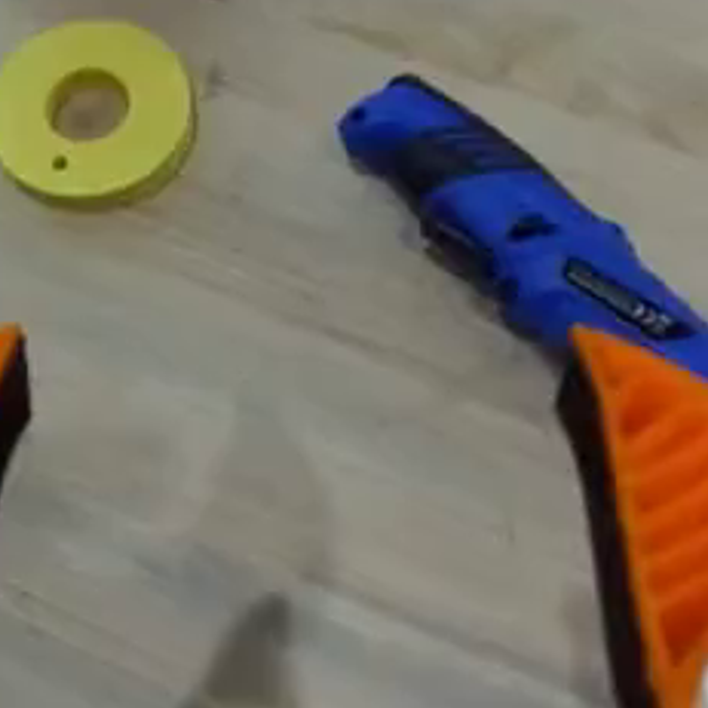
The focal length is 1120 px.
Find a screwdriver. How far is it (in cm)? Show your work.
Position in the image: (540, 252)
Edges: (507, 322), (611, 222)
Apparent span = √((611 - 507)² + (322 - 222)²) = 144 px
Actual span ≈ 5.6 cm
Depth = focal length × actual span / apparent span = 1120 × 5.6 / 144 = 43.6 cm
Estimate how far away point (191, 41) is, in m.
0.51
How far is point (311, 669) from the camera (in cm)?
40.4
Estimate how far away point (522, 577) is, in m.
0.41
